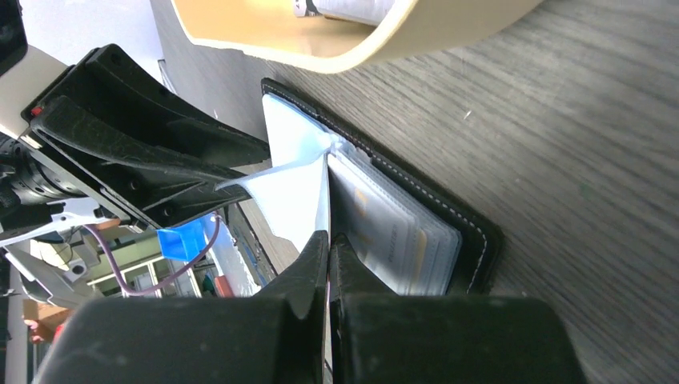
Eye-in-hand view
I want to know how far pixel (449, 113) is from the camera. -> 9.9 cm
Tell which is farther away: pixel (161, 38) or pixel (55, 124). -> Pixel (161, 38)
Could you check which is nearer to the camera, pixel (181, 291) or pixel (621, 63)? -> Pixel (621, 63)
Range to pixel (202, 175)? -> 21.2 cm
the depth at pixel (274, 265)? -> 36.0 cm
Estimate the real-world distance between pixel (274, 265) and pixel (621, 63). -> 33.4 cm
